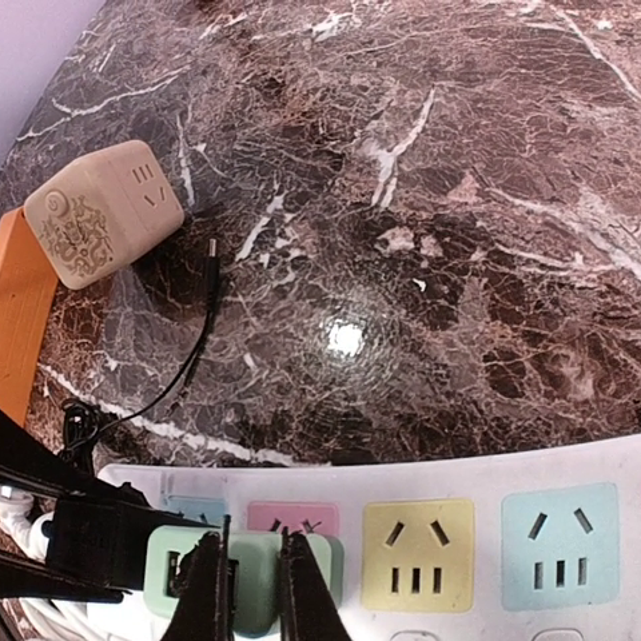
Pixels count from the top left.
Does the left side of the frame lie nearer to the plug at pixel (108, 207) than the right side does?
yes

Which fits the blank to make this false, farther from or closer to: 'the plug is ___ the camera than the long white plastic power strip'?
closer to

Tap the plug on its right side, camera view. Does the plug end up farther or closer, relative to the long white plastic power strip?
farther

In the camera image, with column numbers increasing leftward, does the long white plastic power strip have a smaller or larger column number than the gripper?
smaller

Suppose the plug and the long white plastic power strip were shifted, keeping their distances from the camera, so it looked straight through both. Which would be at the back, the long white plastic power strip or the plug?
the plug

